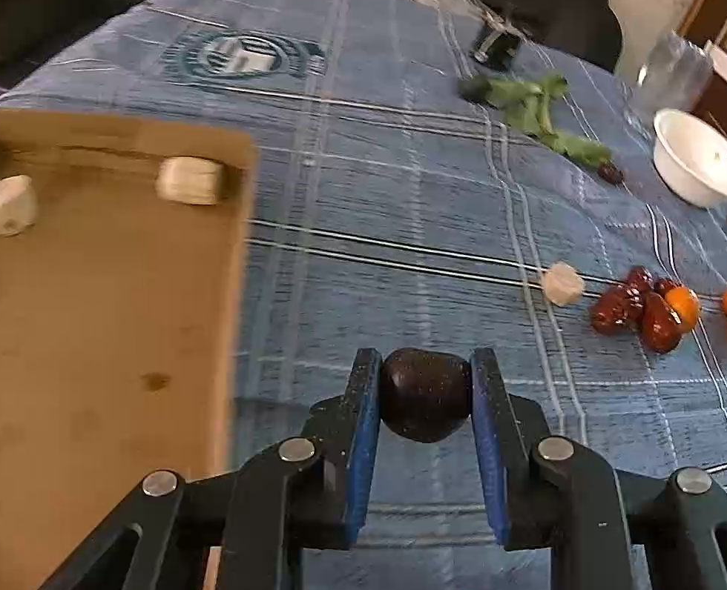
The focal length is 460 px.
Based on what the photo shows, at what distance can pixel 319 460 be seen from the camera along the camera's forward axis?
0.261 feet

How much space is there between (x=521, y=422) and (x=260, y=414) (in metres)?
0.134

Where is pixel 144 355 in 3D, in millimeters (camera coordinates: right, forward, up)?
(-99, 188, -29)

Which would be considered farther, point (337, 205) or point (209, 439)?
point (337, 205)

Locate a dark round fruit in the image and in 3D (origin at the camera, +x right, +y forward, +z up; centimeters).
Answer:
(425, 394), at (1.5, 11.1, -2.5)

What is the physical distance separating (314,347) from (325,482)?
145 mm

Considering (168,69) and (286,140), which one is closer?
(286,140)

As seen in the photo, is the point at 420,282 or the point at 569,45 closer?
the point at 420,282

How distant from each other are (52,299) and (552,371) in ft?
0.885

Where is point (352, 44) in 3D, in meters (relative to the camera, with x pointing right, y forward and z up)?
(-0.019, 0.447, 0.272)

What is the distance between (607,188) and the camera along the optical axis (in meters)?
0.372

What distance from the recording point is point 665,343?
0.836 feet

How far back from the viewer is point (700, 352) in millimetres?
280

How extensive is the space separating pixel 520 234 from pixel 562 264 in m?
0.043

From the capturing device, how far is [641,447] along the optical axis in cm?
22.0

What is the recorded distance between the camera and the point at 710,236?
38.4 centimetres

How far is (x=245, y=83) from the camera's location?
1.140ft

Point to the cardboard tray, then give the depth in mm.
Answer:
[58,337], 178 mm

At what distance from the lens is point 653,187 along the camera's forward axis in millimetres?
409
